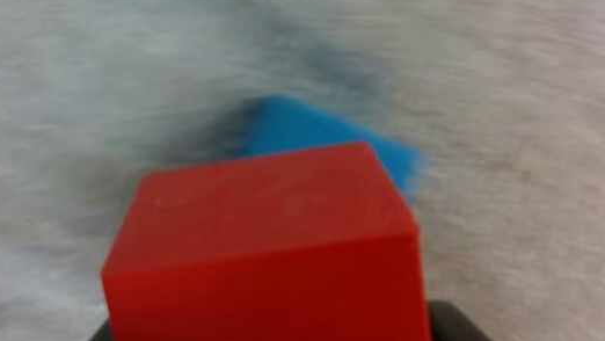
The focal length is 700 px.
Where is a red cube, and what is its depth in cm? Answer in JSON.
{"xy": [270, 274], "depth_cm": 8.2}
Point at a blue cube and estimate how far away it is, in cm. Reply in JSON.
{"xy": [321, 135], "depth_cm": 18.0}
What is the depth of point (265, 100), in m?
0.214
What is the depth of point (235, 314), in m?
0.082
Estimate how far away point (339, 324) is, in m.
0.082
